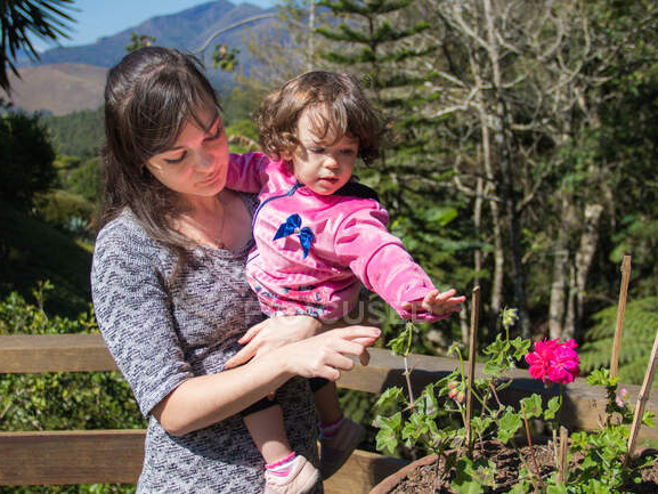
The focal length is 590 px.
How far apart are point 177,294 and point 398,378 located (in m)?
0.69

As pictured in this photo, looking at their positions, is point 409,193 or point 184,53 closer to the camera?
point 184,53

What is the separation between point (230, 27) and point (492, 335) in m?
4.46

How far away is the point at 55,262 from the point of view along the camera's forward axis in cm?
1045

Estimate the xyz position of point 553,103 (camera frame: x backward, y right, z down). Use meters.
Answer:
(-7.69, 2.94, -1.88)

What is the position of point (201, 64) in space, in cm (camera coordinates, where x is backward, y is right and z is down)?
(-130, -28, -40)

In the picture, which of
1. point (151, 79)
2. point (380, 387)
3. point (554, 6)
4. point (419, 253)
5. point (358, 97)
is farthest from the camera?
point (554, 6)

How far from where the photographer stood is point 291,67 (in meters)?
9.68

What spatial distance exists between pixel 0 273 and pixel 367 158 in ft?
27.8

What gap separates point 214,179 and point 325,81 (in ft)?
1.22

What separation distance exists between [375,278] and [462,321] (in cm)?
592

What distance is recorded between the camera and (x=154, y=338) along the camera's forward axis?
1094 millimetres

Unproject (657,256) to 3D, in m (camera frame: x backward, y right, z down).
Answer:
(-7.06, 3.96, 0.11)

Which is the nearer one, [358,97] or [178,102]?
[178,102]

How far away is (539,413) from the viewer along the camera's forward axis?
110 cm

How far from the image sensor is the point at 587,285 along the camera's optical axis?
26.2 feet

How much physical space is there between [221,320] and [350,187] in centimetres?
42

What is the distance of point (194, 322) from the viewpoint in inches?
47.9

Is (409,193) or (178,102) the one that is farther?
(409,193)

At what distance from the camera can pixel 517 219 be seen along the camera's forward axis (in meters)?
6.85

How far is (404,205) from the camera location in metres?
5.79

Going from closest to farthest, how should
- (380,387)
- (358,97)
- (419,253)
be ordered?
(358,97), (380,387), (419,253)

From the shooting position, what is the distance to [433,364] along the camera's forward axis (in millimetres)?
1609
